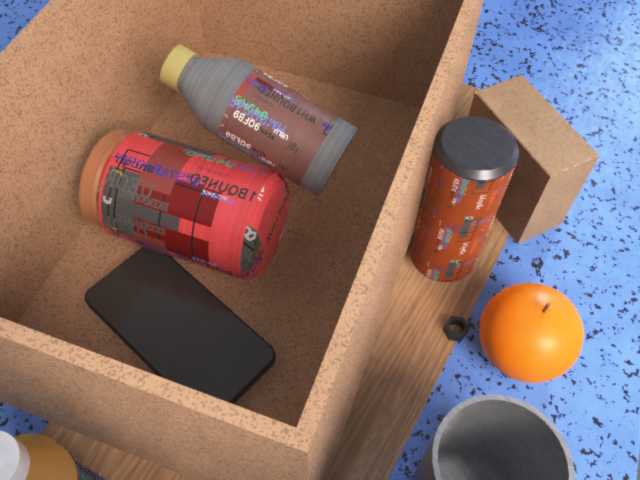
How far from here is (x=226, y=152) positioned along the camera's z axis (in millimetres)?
568

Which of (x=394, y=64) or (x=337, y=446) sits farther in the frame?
(x=394, y=64)

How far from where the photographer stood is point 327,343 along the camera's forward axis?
1.539 feet

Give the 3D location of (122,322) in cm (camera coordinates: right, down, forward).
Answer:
(-14.4, 6.0, 46.8)

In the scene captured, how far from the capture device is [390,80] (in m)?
0.585

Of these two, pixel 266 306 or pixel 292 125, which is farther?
pixel 266 306

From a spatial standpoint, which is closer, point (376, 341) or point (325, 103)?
point (376, 341)

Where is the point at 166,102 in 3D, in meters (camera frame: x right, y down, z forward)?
(-0.142, -0.127, 0.594)

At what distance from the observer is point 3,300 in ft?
1.486

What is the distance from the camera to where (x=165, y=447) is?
14.34 inches

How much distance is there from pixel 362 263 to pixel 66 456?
187 mm

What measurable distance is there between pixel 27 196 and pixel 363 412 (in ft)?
0.903

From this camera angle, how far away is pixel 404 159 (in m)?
0.348

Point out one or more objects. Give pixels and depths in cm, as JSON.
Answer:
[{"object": "box", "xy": [541, 158], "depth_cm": 45.6}, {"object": "phone", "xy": [180, 326], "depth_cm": 46.7}]

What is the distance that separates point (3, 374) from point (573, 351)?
347mm

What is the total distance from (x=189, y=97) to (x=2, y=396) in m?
0.235

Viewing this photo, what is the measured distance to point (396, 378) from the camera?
45.8 centimetres

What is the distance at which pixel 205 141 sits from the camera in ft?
1.886
